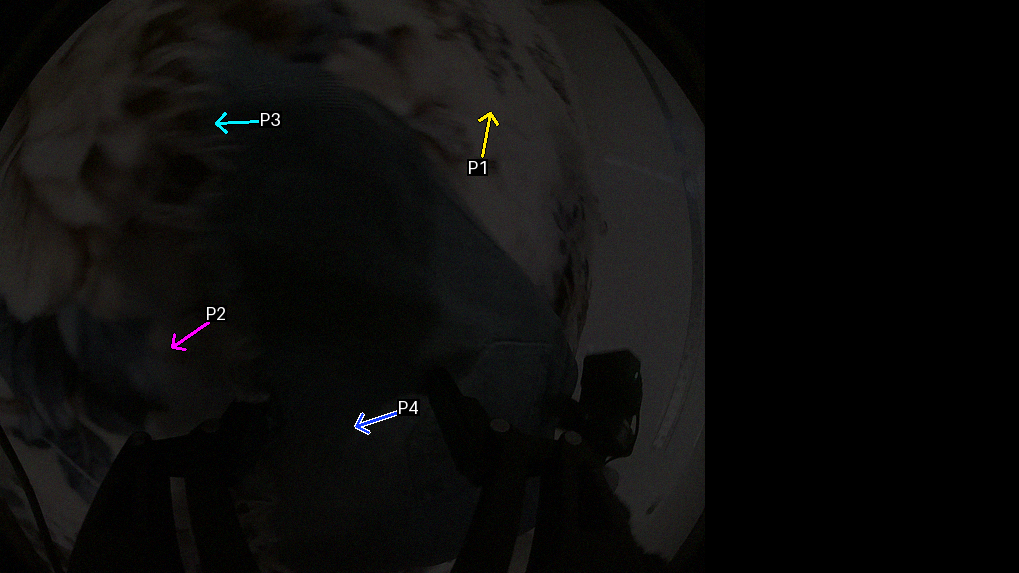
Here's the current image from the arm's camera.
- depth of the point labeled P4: 4.5 in
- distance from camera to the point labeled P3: 2.8 in
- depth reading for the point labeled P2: 3.3 in
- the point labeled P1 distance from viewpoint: 6.0 in
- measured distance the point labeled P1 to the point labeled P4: 9.1 in
